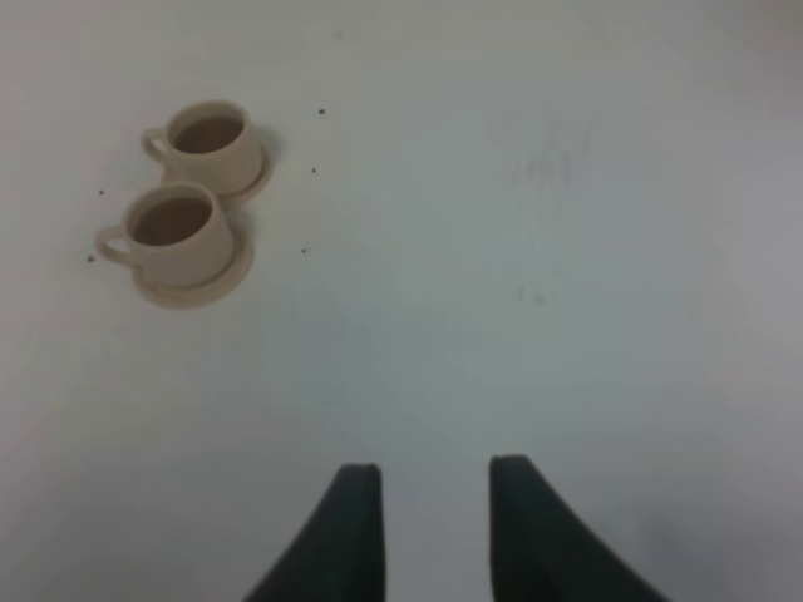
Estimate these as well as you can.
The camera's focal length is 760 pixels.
The distance from the fingertips to the cups is 38 centimeters.
